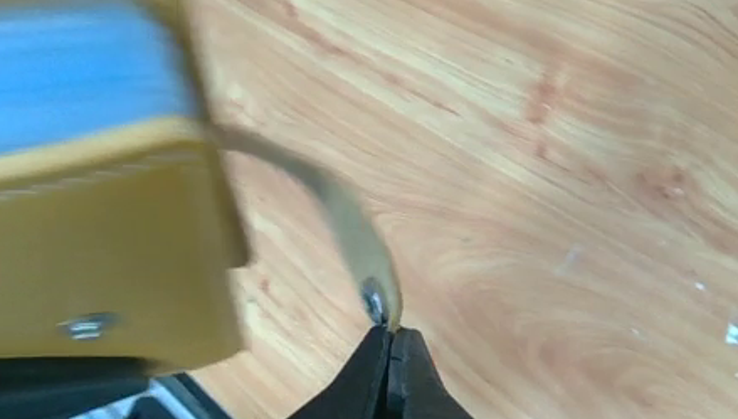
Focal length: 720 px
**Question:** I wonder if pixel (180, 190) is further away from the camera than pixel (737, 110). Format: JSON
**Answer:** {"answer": false}

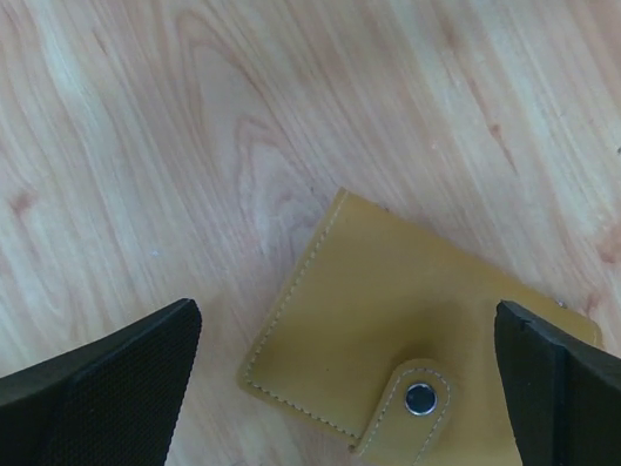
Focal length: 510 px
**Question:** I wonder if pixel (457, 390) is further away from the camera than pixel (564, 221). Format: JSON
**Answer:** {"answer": false}

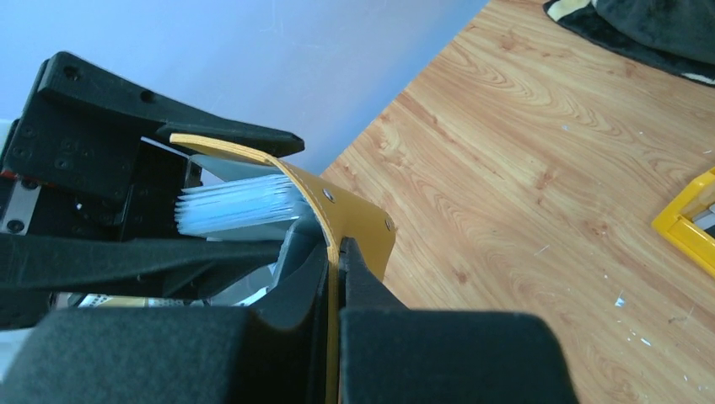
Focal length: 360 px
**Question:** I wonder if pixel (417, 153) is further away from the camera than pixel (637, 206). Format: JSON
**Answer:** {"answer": true}

